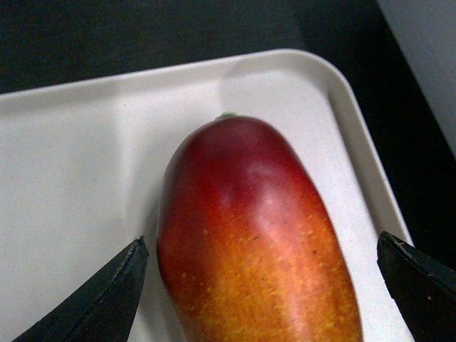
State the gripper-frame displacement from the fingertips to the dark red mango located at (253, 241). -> left: 0.4 cm, up: 1.4 cm and back: 1.5 cm
